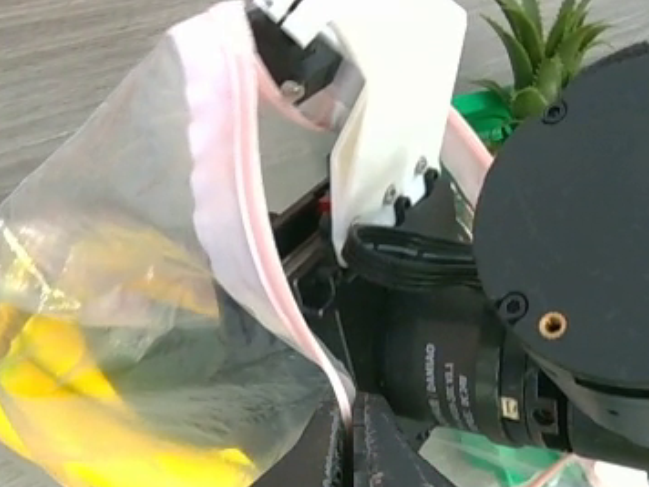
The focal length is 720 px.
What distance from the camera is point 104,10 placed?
423 millimetres

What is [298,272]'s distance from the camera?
0.175m

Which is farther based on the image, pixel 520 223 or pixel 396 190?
pixel 396 190

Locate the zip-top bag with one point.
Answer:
(97, 278)

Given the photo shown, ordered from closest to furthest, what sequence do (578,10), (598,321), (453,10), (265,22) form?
(598,321) < (265,22) < (453,10) < (578,10)

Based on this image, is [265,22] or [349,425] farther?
[265,22]

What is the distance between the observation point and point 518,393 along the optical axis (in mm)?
174

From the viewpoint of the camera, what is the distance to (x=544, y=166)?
120 millimetres

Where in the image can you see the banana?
(61, 407)

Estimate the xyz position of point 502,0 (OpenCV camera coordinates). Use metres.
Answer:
(0.106, -0.142, 0.432)

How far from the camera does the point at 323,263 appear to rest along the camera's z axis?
7.10 inches

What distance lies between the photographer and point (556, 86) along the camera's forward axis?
16.42 inches

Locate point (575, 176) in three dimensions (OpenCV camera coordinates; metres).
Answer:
(0.041, -0.011, 0.116)

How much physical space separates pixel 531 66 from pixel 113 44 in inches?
9.38

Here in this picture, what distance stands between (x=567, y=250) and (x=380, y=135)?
0.246 feet

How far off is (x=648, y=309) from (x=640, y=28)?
0.599 meters

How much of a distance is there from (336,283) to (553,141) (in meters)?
0.074

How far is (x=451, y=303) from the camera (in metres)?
0.187

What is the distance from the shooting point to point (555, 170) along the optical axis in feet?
0.388
